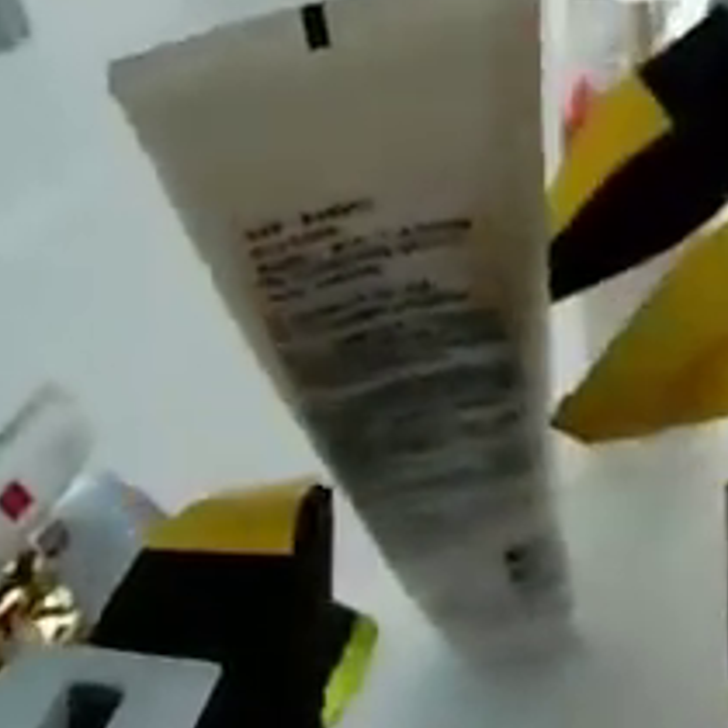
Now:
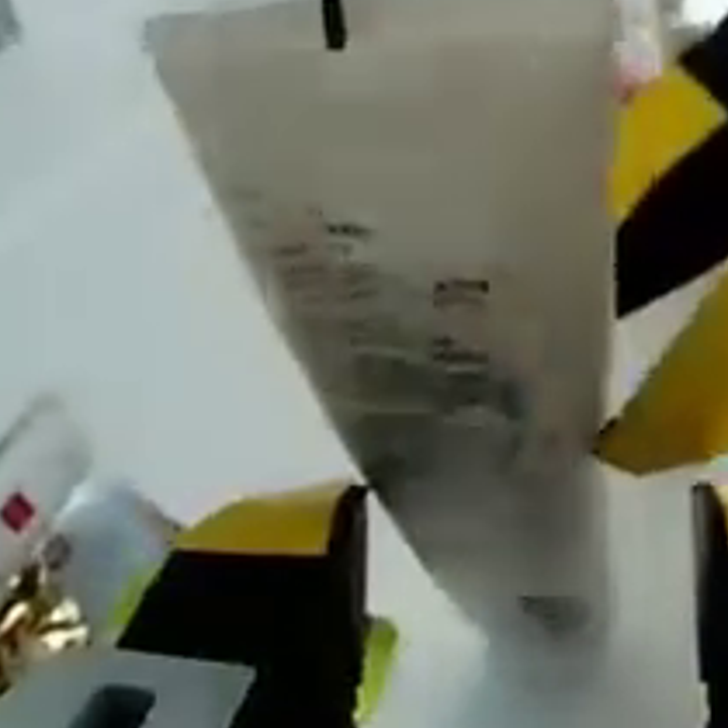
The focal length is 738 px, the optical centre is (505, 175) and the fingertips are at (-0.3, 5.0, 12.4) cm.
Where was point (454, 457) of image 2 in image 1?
[417, 458]
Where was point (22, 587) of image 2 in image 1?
[17, 573]
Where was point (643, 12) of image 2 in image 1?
[622, 38]
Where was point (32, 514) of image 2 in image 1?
[30, 502]
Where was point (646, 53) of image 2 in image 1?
[613, 71]
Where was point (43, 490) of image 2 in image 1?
[41, 479]
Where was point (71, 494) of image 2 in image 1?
[70, 481]
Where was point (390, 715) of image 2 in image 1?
[368, 707]
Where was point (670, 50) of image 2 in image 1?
[635, 67]
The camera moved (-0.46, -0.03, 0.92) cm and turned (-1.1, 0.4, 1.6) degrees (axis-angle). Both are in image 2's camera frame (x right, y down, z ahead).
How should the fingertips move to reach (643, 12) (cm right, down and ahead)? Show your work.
In image 1: (622, 38)
Lens distortion: small
Without the rotation = (622, 38) rotated by (1.1, -0.4, -1.6) degrees = (613, 20)
Disparity in x = 613 - 643 = -30 px
Pixels from centre = 613 - 505 = 108 px
Depth = (focal length · move right - pixels from centre · move ahead) / disparity = (738 · (-0.46) - 108 · 0.92) / (-30) = (-339.48 - 99.36) / (-30) = -438.84 / (-30) = 14.6 cm
Right of the camera = (x - centre x) · depth / focal length = (643 - 505) · 14.6 / 738 = 2.7 cm
Down from the camera = (y - centre y) · depth / focal length = (12 - 175) · 14.6 / 738 = -3.2 cm
Offset = (right, down, depth) - fingertips = (2.7, -3.2, 14.6) - (-0.3, 5.0, 12.4) = (3.0, -8.2, 2.2) cm
Is that point where the fingertips would close? no
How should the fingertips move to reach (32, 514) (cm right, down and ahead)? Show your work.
In image 1: (30, 502)
Lens distortion: noticeable, but triangulation still works here
Without the rotation = (30, 502) rotated by (1.1, -0.4, -1.6) degrees = (36, 500)
Disparity in y = 500 - 514 = -14 px
Pixels from centre = 500 - 175 = 325 px
Depth = (focal length · move down - pixels from centre · move ahead) / disparity = (738 · (-0.03) - 325 · 0.92) / (-14) = (-22.14 - 299) / (-14) = -321.14 / (-14) = 22.9 cm
Right of the camera ≈ -19.1 cm
Down from the camera ≈ 13.7 cm
Offset = (right, down, depth) - fingertips = (-19.1, 13.7, 22.9) - (-0.3, 5.0, 12.4) = (-18.8, 8.7, 10.5) cm
Is that point where the fingertips would close? no
